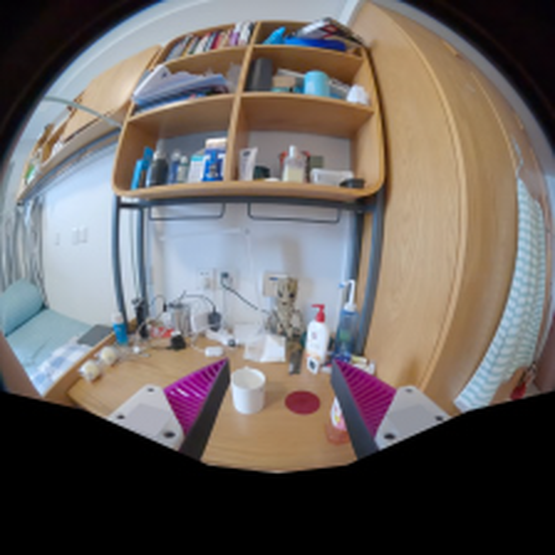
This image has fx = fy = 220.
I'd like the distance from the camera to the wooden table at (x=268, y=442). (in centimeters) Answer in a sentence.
The depth of the wooden table at (x=268, y=442) is 34.4 centimeters.
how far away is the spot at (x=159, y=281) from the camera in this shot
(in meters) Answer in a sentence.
Along the camera's viewing axis, the spot at (x=159, y=281) is 0.818 meters out.
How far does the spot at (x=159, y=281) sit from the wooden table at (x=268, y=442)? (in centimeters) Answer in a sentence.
The spot at (x=159, y=281) lies at a distance from the wooden table at (x=268, y=442) of about 74.6 centimeters.
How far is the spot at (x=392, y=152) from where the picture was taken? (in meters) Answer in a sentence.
In camera coordinates, the spot at (x=392, y=152) has a depth of 0.467 meters.
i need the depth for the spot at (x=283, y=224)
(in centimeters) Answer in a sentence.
Seen from the camera, the spot at (x=283, y=224) lies at a depth of 78.0 centimeters.
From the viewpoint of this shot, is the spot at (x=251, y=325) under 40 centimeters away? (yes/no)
No
